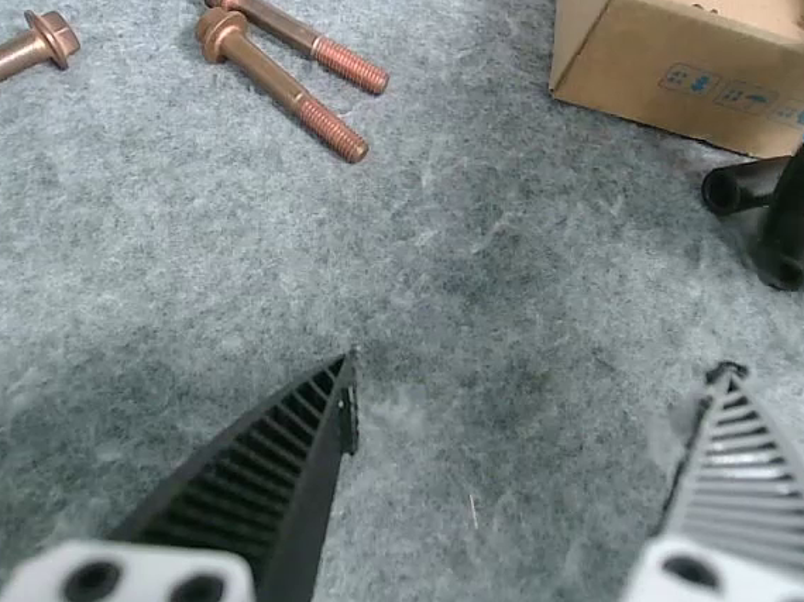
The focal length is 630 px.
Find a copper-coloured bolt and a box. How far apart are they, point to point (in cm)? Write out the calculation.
Copper-coloured bolt: at (222, 28), depth ≈ 22.5 cm
Box: at (686, 33), depth ≈ 21.8 cm
Offset across the image ≈ 16.0 cm
Depth offset = 22.5 − 21.8 = 0.7 cm
Total distance = √(offset across the image² + depth offset²) = √(16.0² + 0.7²) = 16.0 cm
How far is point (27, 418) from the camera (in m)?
0.169
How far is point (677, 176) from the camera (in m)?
0.251
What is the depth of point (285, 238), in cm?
20.7
